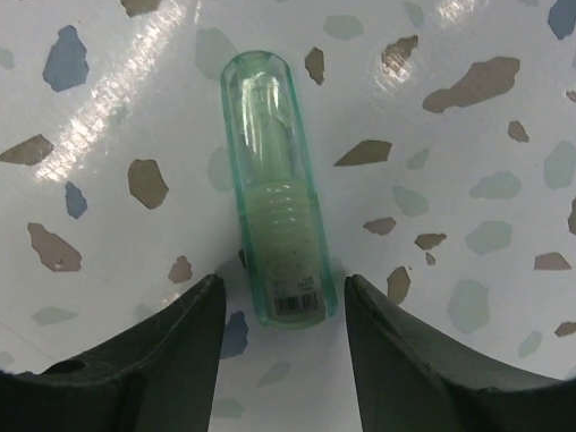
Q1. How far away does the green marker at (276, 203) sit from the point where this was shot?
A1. 5.2 inches.

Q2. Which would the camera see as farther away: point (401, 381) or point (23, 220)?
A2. Point (23, 220).

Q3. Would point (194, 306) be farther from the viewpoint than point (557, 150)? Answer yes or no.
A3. No.

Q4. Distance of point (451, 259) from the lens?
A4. 6.0 inches.

